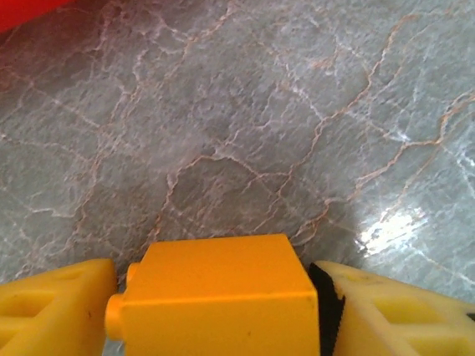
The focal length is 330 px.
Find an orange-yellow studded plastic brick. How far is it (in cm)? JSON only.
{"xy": [228, 297], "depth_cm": 6.1}
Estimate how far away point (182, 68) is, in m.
0.088
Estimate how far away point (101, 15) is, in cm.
8.8
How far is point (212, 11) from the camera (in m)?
0.086
